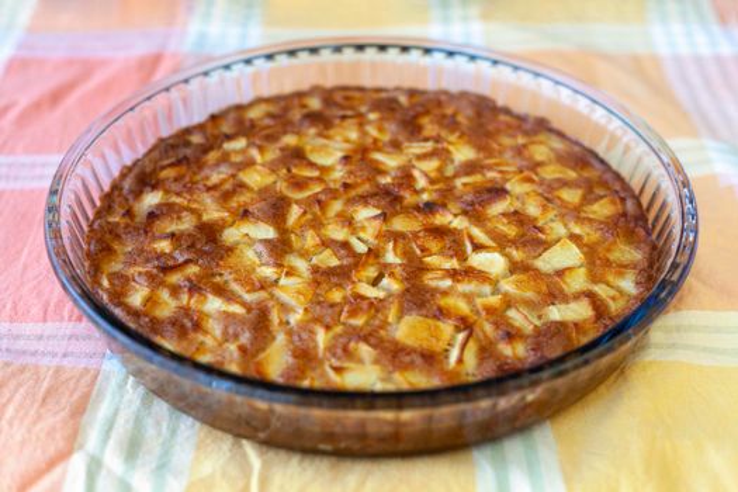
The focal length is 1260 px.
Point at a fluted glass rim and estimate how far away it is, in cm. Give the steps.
Position in the image: (366, 397)
Opposite edges: (45, 239), (692, 245)
Size in pixels = sqrt((692 - 45)^2 + (245 - 239)^2) = 647 px
Real size ≈ 25.3 cm
Distance from the camera = focal length * real size / size in pixels = 1260 * 25.3 / 647 = 49.3 cm
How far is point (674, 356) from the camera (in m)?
0.54
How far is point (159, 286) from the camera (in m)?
0.53
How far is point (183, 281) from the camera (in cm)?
53.3
